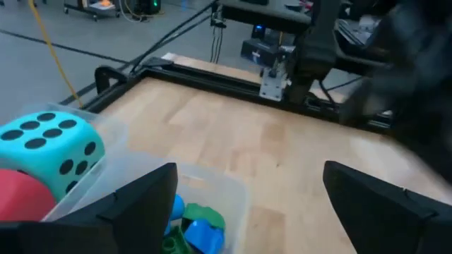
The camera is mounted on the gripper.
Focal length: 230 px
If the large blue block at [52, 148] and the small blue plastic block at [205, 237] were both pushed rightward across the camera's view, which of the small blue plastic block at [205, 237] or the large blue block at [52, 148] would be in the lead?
The small blue plastic block

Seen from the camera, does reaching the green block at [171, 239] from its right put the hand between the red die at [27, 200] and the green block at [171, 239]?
No

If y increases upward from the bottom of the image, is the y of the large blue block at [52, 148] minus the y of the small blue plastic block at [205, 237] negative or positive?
Positive

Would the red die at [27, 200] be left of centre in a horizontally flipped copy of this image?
No

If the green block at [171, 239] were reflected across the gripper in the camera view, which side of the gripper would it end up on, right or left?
Right

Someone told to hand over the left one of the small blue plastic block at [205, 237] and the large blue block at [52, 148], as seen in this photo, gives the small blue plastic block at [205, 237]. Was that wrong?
Yes

